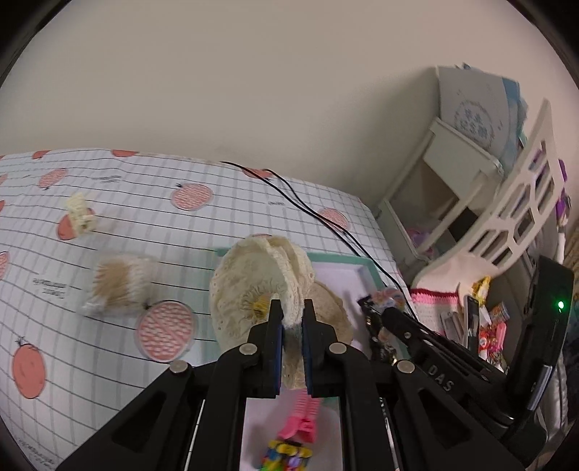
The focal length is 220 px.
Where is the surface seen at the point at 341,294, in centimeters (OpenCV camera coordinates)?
(7.5, 6.4, 30.1)

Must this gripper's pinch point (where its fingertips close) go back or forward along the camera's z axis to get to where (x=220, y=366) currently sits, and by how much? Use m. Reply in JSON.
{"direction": "back", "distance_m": 0.065}

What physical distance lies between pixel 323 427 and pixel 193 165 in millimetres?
457

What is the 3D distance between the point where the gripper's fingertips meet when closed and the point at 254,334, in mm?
43

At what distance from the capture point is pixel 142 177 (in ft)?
1.024

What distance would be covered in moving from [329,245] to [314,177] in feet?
0.753

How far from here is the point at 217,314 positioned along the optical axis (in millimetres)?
139

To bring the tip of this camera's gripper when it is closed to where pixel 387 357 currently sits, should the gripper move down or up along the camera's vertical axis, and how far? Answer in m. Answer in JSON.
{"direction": "down", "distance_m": 0.094}

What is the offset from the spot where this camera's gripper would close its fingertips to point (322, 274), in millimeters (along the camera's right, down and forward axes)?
(50, 2, 182)

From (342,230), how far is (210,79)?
1.298 feet

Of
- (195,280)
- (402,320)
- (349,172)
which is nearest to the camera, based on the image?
(402,320)

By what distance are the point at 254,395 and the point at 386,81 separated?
0.545 m

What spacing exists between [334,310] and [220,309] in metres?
0.078

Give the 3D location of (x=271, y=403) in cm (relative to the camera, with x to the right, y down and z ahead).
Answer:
(-1.6, 15.0, 17.9)

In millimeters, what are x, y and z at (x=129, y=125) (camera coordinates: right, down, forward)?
(-345, -268, 333)

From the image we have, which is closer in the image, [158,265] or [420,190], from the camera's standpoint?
[158,265]

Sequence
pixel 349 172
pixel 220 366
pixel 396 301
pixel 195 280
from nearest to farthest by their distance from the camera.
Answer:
pixel 220 366 < pixel 396 301 < pixel 195 280 < pixel 349 172

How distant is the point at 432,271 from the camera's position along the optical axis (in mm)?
342

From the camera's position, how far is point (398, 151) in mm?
480

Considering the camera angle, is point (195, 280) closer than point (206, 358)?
No

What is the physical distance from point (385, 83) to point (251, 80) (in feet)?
0.926

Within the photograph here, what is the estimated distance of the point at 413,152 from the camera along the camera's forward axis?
0.477 m

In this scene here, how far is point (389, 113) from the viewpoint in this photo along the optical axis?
0.402m

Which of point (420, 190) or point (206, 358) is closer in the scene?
point (206, 358)

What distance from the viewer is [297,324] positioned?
0.357 ft

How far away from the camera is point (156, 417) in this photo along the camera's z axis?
4.4 cm

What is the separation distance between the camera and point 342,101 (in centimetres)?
38.5
